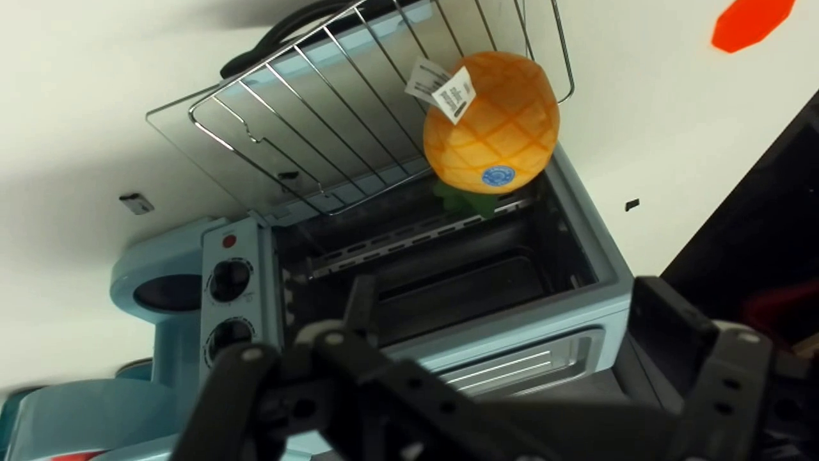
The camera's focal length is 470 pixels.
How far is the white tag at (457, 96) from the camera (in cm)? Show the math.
Real span ~ 2.1 cm
Edge pixels: (442, 110), (472, 84)
Apparent span = sqrt((472 - 442)**2 + (110 - 84)**2) = 40 px
Distance from the camera = focal length * real span / apparent span = 470 * 2.1 / 40 = 24.7 cm
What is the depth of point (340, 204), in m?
0.408
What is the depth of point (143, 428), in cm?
39.7
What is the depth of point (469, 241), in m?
0.489
